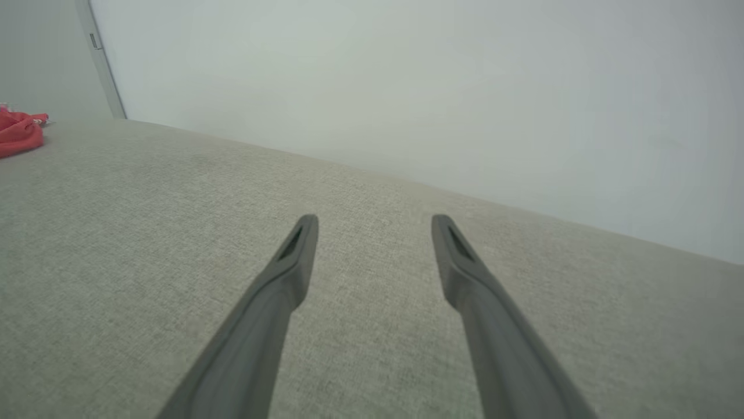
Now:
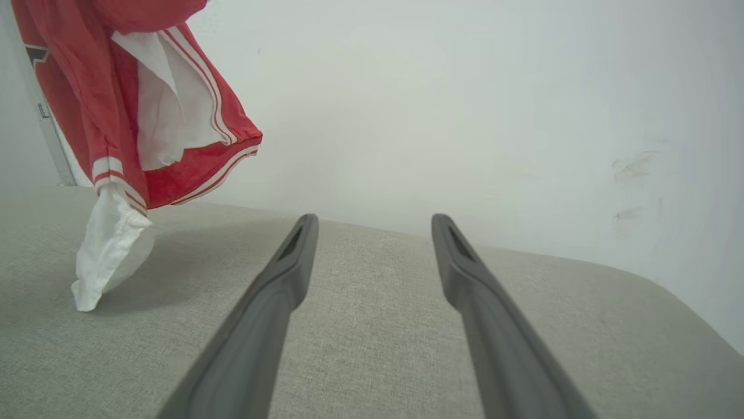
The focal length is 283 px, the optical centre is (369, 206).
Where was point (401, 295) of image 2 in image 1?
[518, 293]
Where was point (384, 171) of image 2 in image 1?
[466, 122]
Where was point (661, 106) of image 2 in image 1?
out of view
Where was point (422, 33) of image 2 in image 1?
out of view
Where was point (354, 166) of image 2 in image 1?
[427, 113]
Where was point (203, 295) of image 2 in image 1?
[219, 254]
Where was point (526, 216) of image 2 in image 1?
[658, 199]
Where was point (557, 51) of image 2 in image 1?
out of view
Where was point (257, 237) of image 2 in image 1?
[303, 184]
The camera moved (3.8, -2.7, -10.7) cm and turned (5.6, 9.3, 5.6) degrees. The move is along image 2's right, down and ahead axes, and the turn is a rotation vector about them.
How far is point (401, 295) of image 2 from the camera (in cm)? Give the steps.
Match in image 1: (518, 293)
Lens distortion: small
Corrected for the turn = (518, 293) rotated by (-5.6, -9.3, -5.6) degrees = (476, 304)
Shift in x = 476 - 401 = 75 px
Pixels from centre = 476 - 369 = 107 px
Depth = (focal length · move right - pixels from centre · move ahead) / shift = (283 · 3.8 - 107 · (-10.7)) / 75 = (1075.4 - (-1144.9)) / 75 = 2220.3 / 75 = 29.6 cm
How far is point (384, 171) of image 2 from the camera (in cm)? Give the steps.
Match in image 1: (466, 122)
Lens distortion: small
Corrected for the turn = (466, 122) rotated by (-5.6, -9.3, -5.6) degrees = (409, 148)
Shift in x = 409 - 384 = 25 px
Pixels from centre = 409 - 369 = 40 px
Depth = (focal length · move right - pixels from centre · move ahead) / shift = (283 · 3.8 - 40 · (-10.7)) / 25 = (1075.4 - (-428)) / 25 = 1503.4 / 25 = 60.1 cm
